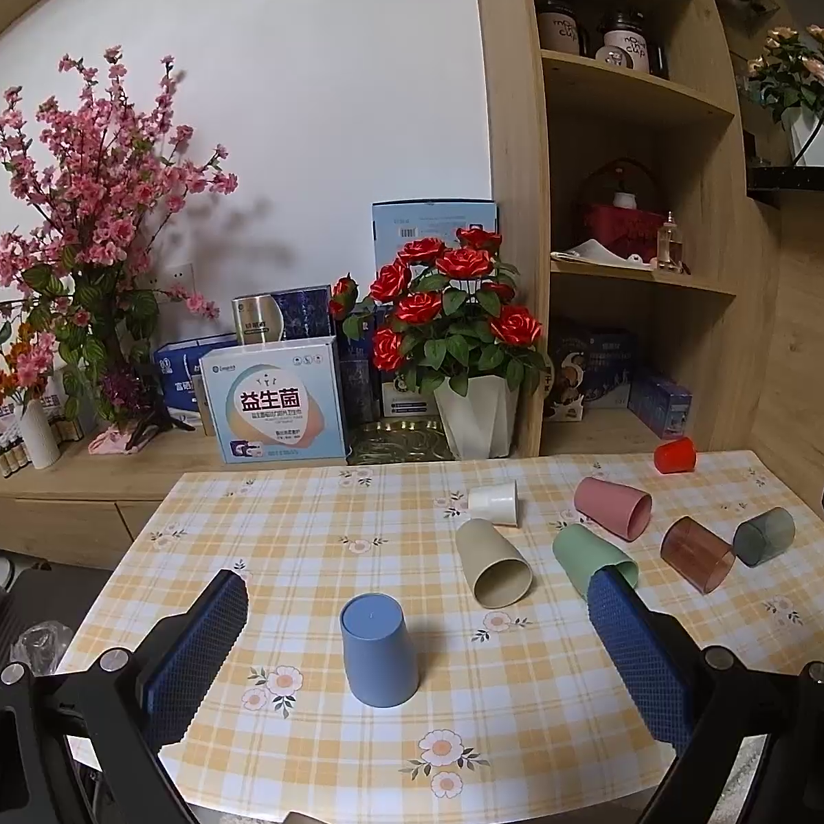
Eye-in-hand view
To slide the blue cup near (381, 660) away from the pink cup near (622, 508), which way do I push it, left or right, from the camera's view? left
If the brown translucent cup near (694, 549) slid sideways at a constant speed, which way, right or left, would get it out of the photo later? left
Does a rightward nudge carry the pink cup near (622, 508) away from the centre or toward the centre of the image? away from the centre
Reading this image like a line of Arabic text, which would you reach first, the blue cup near (381, 660) or the brown translucent cup near (694, 549)? the brown translucent cup
Judging sizes from this photo as if everything were the same distance away, would you overestimate or underestimate the size of the blue cup near (381, 660) relative to the pink cup near (622, 508)? overestimate
Applying a synthetic depth-of-field filter focused right near the lens, which would lose more detail, the white cup near (488, 502) or the blue cup near (381, 660)? the white cup
